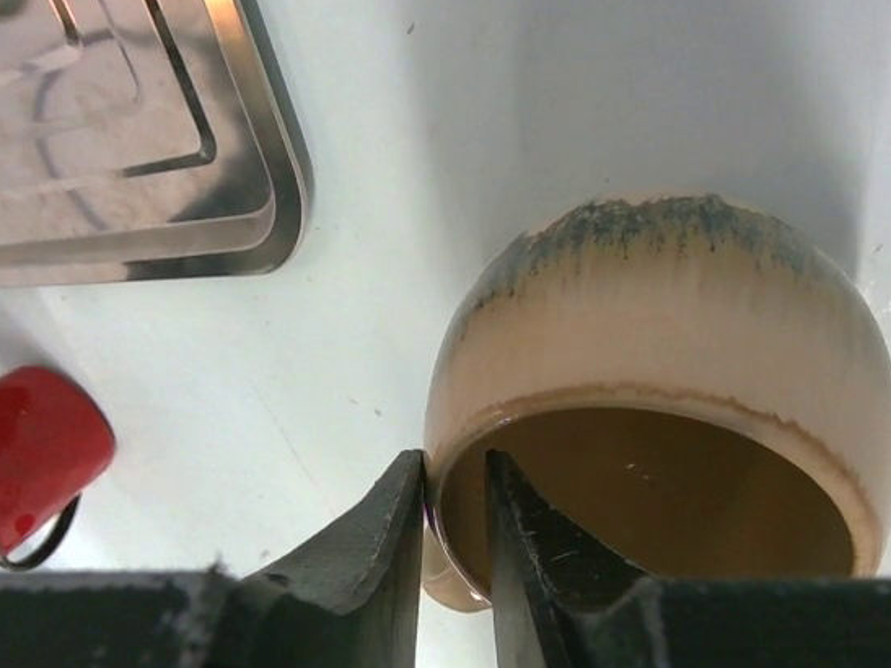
Can you tell how far the red mug near x=23, y=442 is from the camera?
1. 35.3 cm
2. 115.1 cm
3. 19.5 cm
4. 63.7 cm
1. 35.3 cm
How far sideways must you move the gripper to be aligned with the tan mug near x=675, y=365?
1. 3.6 cm right
2. 3.6 cm left
1. 3.6 cm right
Where does the red mug near x=23, y=442 sit, left or right, with respect to the gripper?
1. left
2. right
1. left
